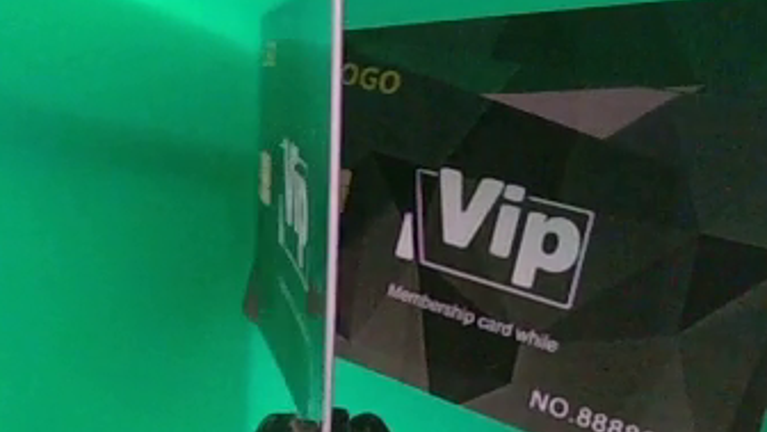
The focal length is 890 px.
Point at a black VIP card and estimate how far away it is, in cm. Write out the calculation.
Pixel: (533, 273)
Endpoints: (489, 414), (594, 136)
Size in pixels = sqrt((594 - 489)**2 + (414 - 136)**2) = 297 px
True size ~ 4.5 cm
Distance = focal length * true size / size in pixels = 890 * 4.5 / 297 = 13.5 cm
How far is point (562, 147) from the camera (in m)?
0.135
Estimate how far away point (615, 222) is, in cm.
13.0
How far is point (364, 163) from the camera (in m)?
0.154
